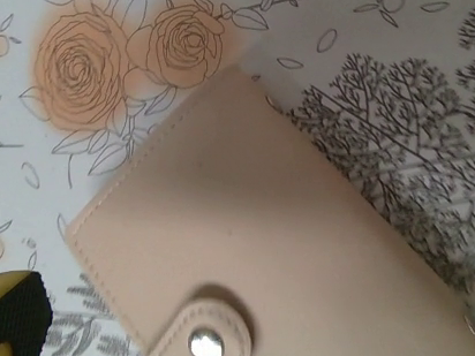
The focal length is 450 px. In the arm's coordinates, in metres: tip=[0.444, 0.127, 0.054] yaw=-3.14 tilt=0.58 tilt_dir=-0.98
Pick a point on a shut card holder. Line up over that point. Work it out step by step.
Shut card holder: pixel (270, 234)
Going straight down, the gripper lands at: (299, 256)
Error right in the picture ~ -0.008 m
Error up in the picture ~ 0.006 m
Picture right, in the arm's axes = (cos(yaw), sin(yaw)) = (cos(-3.14), sin(-3.14)) = (-1.000, -0.002)
Picture up, in the arm's axes = (-sin(yaw), cos(yaw)) = (0.002, -1.000)
Move = error right * picture right + error up * picture up = -0.008 * (-1.000, -0.002) + 0.006 * (0.002, -1.000) = (0.008, -0.006) m
New position = tip + move = (0.444, 0.127) + (0.008, -0.006) = (0.452, 0.121) m
Length of the move = sqrt(0.008**2 + (-0.006)**2) = 0.010 m
Lined up already (within 0.02 m)? 0.010 < 0.02, so yes
